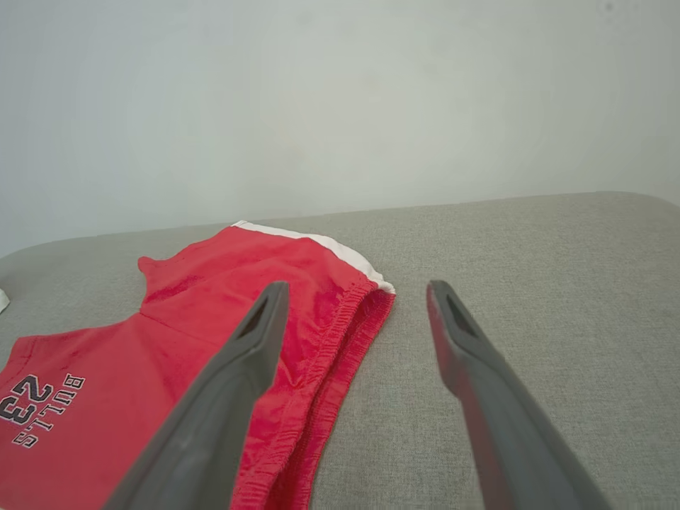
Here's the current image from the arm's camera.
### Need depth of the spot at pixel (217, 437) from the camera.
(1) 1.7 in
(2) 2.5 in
(2) 2.5 in

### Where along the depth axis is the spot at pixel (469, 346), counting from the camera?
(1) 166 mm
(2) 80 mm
(2) 80 mm

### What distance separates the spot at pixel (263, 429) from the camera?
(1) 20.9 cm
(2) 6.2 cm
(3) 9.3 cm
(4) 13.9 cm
(1) 20.9 cm

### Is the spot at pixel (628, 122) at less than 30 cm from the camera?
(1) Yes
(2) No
(2) No

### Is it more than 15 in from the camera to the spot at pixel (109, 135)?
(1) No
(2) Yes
(2) Yes

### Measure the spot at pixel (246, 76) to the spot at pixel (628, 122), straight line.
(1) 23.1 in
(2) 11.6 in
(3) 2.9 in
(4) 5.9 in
(1) 23.1 in

